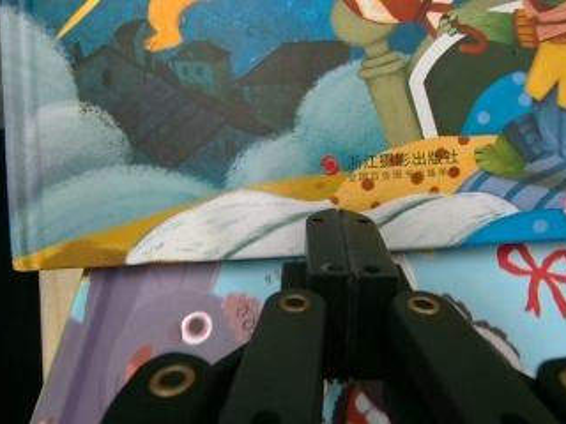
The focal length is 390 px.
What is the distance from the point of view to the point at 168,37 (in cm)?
13.5

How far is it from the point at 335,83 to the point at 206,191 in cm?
5.6

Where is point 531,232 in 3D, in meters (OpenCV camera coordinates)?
(0.076, 0.006, 0.114)

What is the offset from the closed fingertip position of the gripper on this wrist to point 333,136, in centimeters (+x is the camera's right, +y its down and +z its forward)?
(0.3, -3.1, 1.5)

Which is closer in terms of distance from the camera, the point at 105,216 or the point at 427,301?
the point at 427,301

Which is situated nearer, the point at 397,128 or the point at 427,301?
the point at 427,301

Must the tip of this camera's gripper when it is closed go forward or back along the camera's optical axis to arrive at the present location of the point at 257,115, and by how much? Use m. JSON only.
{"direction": "forward", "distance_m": 0.018}

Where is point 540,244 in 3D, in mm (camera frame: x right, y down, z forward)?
(79, 10, 114)

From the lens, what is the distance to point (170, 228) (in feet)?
0.42

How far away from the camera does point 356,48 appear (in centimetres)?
12.8

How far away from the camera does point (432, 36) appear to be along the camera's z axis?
0.413 ft

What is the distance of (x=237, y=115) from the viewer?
131 millimetres

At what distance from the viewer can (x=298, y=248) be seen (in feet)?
0.40

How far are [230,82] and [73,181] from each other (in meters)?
0.06

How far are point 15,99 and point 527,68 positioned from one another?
174mm

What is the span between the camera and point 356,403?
0.335 ft

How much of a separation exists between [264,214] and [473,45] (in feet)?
0.29

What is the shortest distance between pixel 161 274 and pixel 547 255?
0.12 meters

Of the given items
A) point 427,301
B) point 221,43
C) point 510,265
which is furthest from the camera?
point 221,43

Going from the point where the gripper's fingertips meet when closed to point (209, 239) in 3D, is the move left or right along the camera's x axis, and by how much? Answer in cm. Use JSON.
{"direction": "left", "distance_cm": 3.7}

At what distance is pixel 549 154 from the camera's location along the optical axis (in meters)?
0.12

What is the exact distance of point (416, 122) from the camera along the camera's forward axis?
0.12 meters

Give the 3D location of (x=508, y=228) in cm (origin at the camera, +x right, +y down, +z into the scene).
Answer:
(6.9, 0.5, 11.5)

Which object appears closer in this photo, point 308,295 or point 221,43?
point 308,295

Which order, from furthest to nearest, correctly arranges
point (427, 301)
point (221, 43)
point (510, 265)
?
point (221, 43), point (510, 265), point (427, 301)

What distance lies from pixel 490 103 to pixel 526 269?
0.177 feet

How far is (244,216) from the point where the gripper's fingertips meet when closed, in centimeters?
3.0
